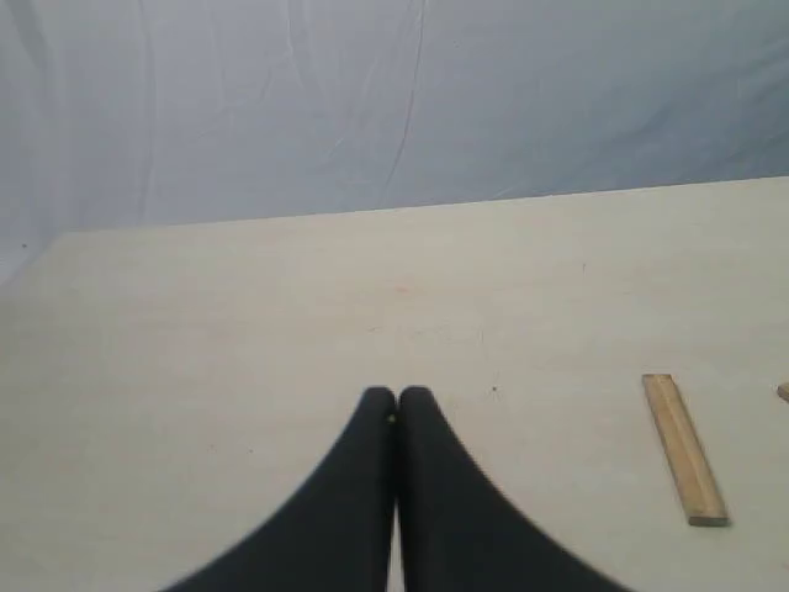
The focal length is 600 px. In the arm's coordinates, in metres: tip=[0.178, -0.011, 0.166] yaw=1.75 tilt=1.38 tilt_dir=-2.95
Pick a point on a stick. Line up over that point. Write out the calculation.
Stick: at (684, 448)
Where the gripper would land: below the image
Gap right in the image ≈ 0.152 m
Gap up in the image ≈ 0.165 m
Image right, in the arm's axes = (cos(yaw), sin(yaw)) = (cos(1.75), sin(1.75)) = (-0.178, 0.984)
Image up, in the arm's axes = (-sin(yaw), cos(yaw)) = (-0.984, -0.178)
Move = gap right · image right + gap up · image up = 0.152 · (-0.178, 0.984) + 0.165 · (-0.984, -0.178) = (-0.189, 0.120) m
New position = tip + move = (0.178, -0.011) + (-0.189, 0.120) = (-0.011, 0.109) m
Distance to move = √((-0.189)² + 0.120²) = 0.224 m
Lined up before moving (within 0.02 m)? 0.224 ≥ 0.02, so no
